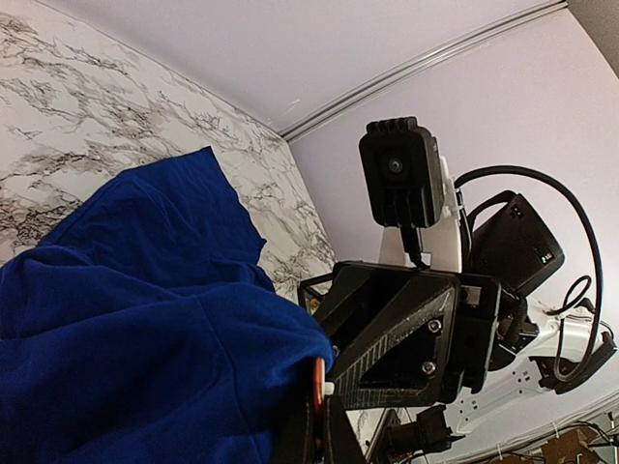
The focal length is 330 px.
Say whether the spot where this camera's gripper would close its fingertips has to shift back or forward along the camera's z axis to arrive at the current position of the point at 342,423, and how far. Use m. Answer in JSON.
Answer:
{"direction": "back", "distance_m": 0.020}

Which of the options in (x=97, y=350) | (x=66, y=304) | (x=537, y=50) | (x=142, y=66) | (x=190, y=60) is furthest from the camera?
(x=537, y=50)

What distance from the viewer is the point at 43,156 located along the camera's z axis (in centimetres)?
20.5

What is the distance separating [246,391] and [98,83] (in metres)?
0.383

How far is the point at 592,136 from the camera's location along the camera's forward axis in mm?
594

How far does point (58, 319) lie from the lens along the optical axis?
0.472 feet

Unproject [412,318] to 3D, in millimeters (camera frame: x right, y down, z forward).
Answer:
(39, 32, 125)

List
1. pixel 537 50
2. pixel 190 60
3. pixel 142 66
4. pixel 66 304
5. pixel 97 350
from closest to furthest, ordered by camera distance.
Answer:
pixel 97 350 → pixel 66 304 → pixel 142 66 → pixel 190 60 → pixel 537 50

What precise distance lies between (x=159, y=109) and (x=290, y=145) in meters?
0.529

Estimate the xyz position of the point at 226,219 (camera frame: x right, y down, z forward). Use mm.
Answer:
(-120, -25, 428)

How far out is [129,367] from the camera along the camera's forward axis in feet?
0.381

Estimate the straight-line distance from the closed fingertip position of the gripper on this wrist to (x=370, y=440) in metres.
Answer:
0.523

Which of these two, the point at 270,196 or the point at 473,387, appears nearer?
the point at 473,387

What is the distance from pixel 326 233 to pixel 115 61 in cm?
63.0

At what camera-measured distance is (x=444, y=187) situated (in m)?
0.164

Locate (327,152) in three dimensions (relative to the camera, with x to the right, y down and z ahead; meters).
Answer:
(0.030, -0.231, 0.855)

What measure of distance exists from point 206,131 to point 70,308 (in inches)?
15.55

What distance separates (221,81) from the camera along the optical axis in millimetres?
579

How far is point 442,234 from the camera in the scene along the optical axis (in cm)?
17.2

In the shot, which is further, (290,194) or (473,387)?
(290,194)

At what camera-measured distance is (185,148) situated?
0.412 meters

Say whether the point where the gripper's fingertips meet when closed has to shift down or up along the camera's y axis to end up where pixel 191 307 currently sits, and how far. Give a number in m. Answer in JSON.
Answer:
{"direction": "up", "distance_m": 0.028}

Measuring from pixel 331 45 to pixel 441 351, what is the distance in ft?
2.154

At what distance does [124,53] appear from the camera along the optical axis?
35.5 centimetres

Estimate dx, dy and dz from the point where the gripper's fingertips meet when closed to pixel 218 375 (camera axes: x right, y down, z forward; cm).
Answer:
(-3.2, -0.9, 0.2)

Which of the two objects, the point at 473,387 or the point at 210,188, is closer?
the point at 473,387

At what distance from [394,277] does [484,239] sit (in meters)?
0.094
